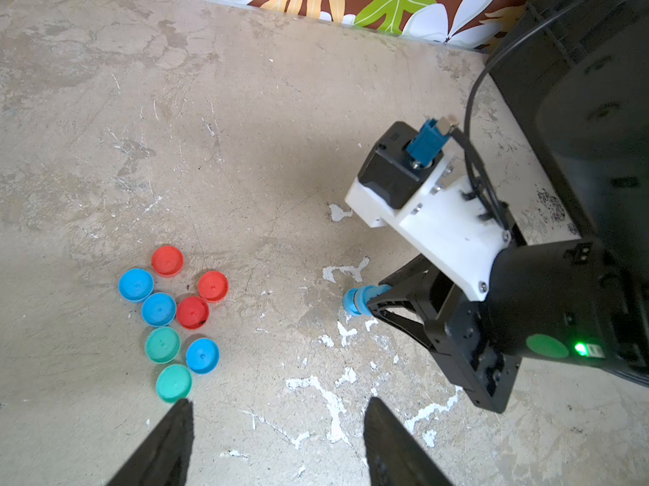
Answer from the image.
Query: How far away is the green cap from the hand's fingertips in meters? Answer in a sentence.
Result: The green cap sits 0.157 meters from the gripper's fingertips.
